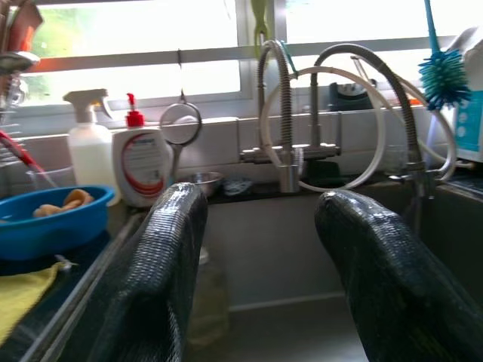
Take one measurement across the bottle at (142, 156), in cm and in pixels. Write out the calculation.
True size ≈ 16.0 cm
Edge pixels: (140, 113), (146, 206)
Apparent size = √((146 - 140)² + (206 - 113)²) = 93 px
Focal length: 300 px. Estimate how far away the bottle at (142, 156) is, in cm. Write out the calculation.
Distance = focal length · true size / apparent size = 300 · 16.0 / 93 = 51.6 cm
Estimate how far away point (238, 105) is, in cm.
66.0
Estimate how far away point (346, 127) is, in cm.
59.2
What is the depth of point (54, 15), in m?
0.586
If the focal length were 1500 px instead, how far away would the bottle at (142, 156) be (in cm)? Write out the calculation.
Distance = focal length · true size / apparent size = 1500 · 16.0 / 93 = 258.1 cm
